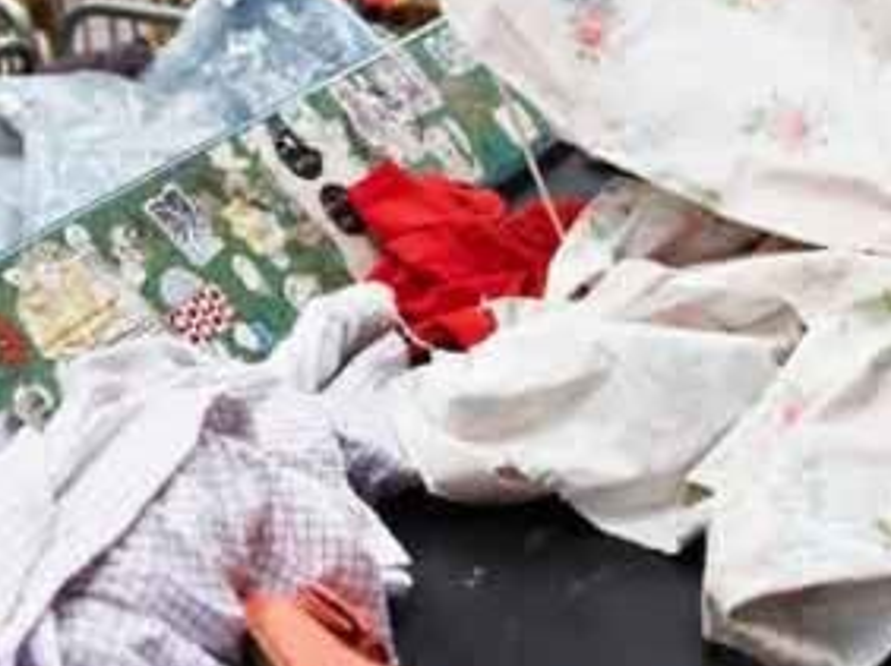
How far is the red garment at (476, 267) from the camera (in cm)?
164.6
